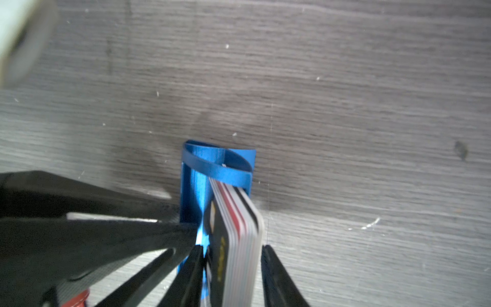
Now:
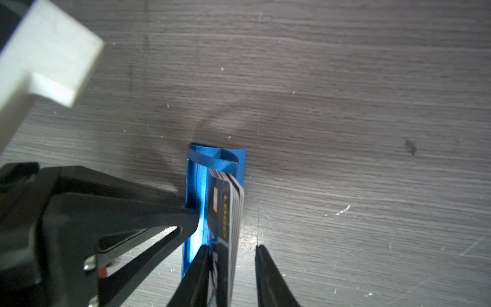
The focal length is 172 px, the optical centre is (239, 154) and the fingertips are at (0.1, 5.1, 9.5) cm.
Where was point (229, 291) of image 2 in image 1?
out of view
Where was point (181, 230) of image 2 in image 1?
[174, 251]
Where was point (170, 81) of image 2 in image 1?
[160, 61]
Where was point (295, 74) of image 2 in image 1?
[322, 54]
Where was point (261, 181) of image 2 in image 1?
[273, 188]
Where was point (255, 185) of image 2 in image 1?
[265, 192]
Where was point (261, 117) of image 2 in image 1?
[275, 109]
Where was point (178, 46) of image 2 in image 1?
[169, 16]
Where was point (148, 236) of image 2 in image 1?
[131, 260]
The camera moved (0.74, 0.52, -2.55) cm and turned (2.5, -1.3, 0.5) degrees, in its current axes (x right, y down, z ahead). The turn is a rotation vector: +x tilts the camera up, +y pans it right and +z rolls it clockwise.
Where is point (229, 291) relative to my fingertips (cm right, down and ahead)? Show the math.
In image 1: out of view, so can't triangulate
Estimated depth ≈ 7.7 cm
Right of the camera ≈ -0.5 cm
Down from the camera ≈ 5.7 cm
From the fingertips = (right, down, depth) − fingertips = (-0.5, 5.7, 7.7) − (0.1, 5.1, 9.5) = (-0.6, 0.6, -1.8) cm
Would closing now pinch that exact spot? yes
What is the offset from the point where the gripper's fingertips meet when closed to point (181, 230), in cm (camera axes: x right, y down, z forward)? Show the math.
In image 1: (174, 251)
Lens distortion: small
Corrected for the turn = (174, 251) rotated by (-2.5, 1.3, -0.5) degrees = (178, 261)
Shift in y = 261 − 230 = 31 px
Pixels from centre = 261 − 154 = 107 px
Depth = (focal length × move down − pixels from centre × move ahead) / shift = (172 × 0.52 − 107 × (-2.55)) / 31 = (89.44 − (-272.85)) / 31 = 362.29 / 31 = 11.7 cm
Right of the camera ≈ -4.0 cm
Down from the camera ≈ 4.8 cm
From the fingertips = (right, down, depth) − fingertips = (-4.0, 4.8, 11.7) − (0.1, 5.1, 9.5) = (-4.1, -0.3, 2.2) cm
Would closing now pinch that exact spot? no
